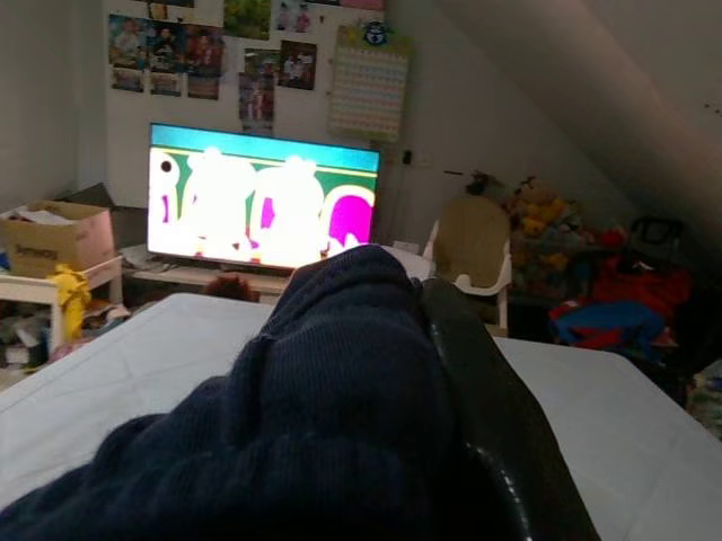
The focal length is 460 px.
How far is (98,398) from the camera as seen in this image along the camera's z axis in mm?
438

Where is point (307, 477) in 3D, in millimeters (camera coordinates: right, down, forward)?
(-7, 28, 61)

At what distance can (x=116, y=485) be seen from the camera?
62 mm

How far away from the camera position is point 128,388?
0.46 metres

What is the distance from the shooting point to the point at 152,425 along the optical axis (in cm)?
6.8

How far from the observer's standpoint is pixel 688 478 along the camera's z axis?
44.5cm

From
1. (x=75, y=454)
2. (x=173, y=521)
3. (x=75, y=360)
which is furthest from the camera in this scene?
(x=75, y=360)

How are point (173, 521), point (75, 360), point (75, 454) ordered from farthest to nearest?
point (75, 360)
point (75, 454)
point (173, 521)

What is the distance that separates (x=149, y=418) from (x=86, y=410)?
0.42 m

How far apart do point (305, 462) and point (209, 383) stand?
19mm

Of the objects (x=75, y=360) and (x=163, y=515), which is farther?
(x=75, y=360)

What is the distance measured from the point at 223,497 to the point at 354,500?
1.7cm

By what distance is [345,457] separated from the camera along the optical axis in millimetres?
63

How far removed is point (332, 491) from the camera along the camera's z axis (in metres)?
0.06

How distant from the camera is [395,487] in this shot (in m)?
0.06

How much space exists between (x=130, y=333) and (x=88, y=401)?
0.16 meters

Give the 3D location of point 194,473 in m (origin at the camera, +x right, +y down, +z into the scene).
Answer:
(-0.023, 0.028, 0.062)

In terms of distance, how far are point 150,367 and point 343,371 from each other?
0.51 meters

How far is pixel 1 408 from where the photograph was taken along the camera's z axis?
0.41 meters

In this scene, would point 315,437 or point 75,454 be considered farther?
point 75,454

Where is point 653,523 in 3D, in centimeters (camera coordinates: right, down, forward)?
(24.4, 21.4, 37.9)

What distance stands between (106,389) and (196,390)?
0.46 m
